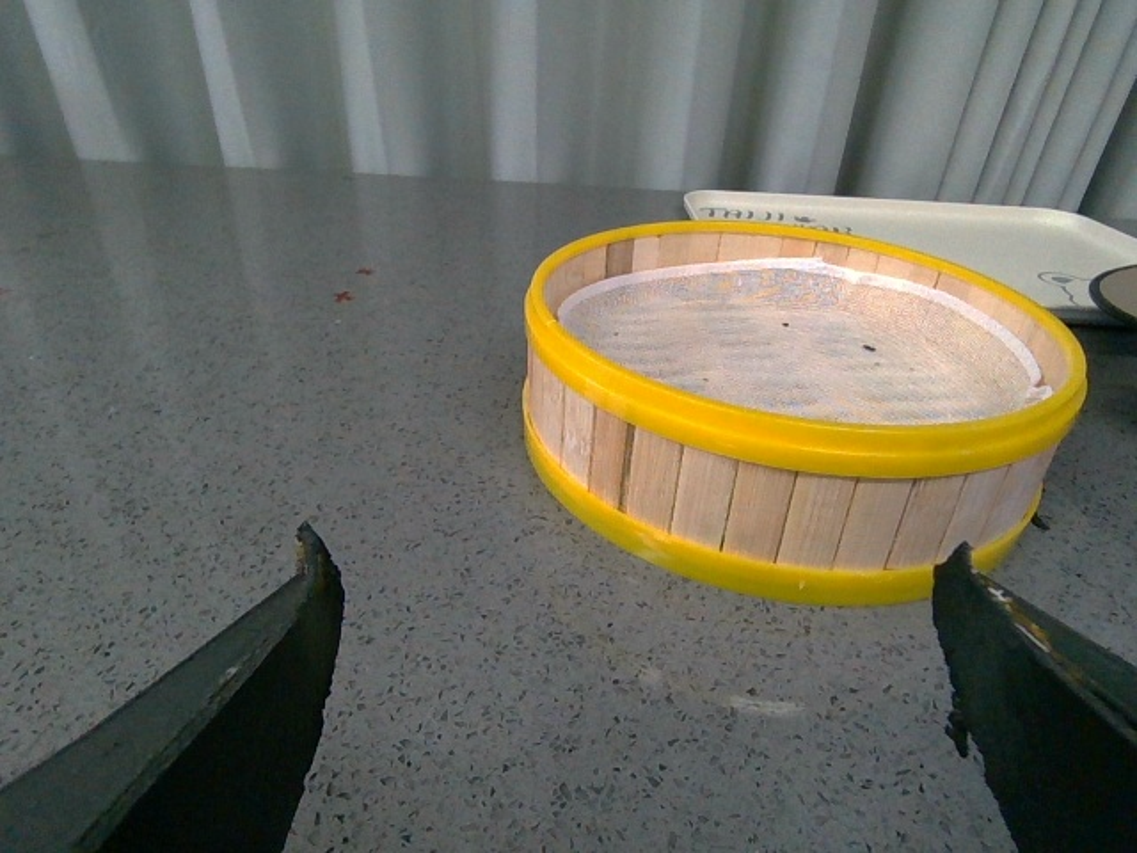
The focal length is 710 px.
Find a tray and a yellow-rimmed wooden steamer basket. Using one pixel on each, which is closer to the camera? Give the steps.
Tray: at (1043, 253), depth ~ 60.3 cm
Yellow-rimmed wooden steamer basket: at (752, 498), depth ~ 21.7 cm
Depths: 21.7 < 60.3
Answer: yellow-rimmed wooden steamer basket
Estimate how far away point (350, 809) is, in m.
0.169
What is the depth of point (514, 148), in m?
0.717
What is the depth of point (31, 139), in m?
0.734
